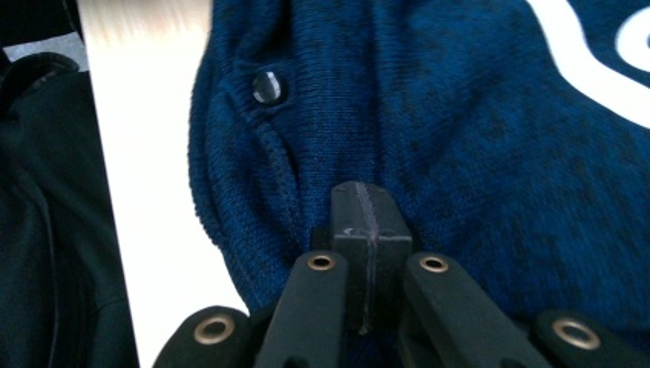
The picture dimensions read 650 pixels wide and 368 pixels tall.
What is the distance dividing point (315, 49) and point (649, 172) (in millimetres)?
120

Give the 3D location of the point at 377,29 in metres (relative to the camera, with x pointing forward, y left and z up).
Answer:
(0.145, -0.023, 0.067)

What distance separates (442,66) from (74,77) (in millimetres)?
270

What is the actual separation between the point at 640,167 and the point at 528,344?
0.095 metres

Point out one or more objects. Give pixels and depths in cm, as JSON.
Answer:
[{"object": "small dark button", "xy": [264, 86], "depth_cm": 13.7}]

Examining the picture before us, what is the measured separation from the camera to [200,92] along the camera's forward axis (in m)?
0.152

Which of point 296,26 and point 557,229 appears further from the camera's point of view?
point 296,26

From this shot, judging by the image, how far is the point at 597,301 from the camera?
8.8cm

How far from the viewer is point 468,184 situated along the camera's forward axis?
11.0 centimetres

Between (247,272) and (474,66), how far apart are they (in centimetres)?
12.0

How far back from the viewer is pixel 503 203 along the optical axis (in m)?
0.107

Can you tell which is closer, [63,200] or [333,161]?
[333,161]

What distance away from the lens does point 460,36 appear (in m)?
0.151

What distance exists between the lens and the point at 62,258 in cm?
20.5

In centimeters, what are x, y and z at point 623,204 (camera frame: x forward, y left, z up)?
(9.9, -8.9, -0.6)

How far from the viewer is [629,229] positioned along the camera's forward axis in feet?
0.313

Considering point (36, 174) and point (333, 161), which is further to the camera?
point (36, 174)

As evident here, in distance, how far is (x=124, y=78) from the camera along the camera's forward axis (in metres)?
0.178
